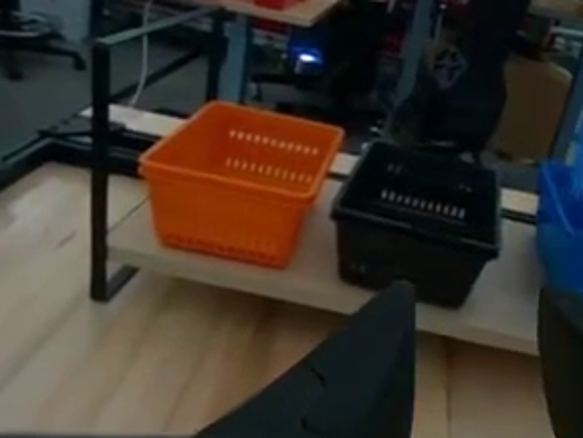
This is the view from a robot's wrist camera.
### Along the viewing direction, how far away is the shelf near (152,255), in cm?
Looks like 46.5 cm.

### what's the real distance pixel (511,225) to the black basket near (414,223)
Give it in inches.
Approximately 8.1 in.

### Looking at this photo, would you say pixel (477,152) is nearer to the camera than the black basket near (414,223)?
no

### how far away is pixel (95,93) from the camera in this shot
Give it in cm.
Roughly 42.2 cm from the viewpoint.

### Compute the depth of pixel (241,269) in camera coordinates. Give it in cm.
Pixel (241,269) sits about 45.9 cm away.

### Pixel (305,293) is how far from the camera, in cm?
Around 45.3 cm.

